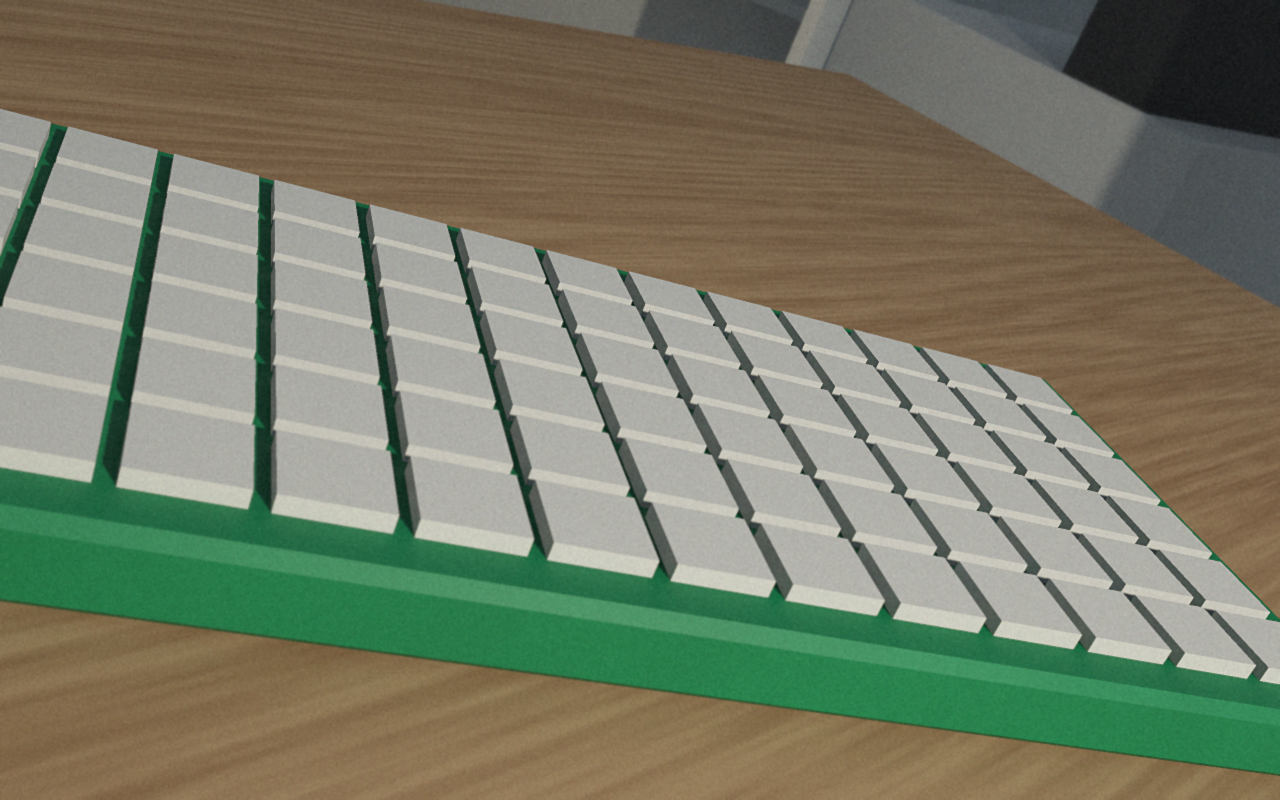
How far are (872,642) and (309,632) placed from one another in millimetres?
82

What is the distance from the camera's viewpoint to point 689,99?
1.806ft

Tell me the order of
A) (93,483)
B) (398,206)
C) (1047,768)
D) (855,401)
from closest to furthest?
(93,483) < (1047,768) < (855,401) < (398,206)

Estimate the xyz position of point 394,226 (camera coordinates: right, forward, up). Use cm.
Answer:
(-4.8, 26.9, 3.4)

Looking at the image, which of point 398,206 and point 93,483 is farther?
point 398,206

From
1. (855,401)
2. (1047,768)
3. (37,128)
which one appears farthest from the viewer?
(855,401)

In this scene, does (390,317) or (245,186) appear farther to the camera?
(245,186)

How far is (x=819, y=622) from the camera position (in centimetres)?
20.1

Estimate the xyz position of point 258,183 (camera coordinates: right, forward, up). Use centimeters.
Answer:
(-7.3, 26.3, 4.2)

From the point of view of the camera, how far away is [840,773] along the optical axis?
0.20 m

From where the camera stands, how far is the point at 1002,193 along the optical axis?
2.022ft

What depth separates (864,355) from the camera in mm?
303

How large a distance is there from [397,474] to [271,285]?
0.183ft

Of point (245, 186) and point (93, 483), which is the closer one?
point (93, 483)

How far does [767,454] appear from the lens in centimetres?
23.9

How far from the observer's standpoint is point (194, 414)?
18.4 cm

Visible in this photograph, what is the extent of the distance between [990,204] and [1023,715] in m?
0.40

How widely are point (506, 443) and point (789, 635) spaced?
5.1 centimetres

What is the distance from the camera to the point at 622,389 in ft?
0.79

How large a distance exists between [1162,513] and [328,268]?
17.5 cm

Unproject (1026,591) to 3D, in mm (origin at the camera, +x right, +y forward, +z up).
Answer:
(65, 229, -32)

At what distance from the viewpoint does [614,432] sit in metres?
0.23

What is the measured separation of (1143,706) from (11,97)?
0.26 meters
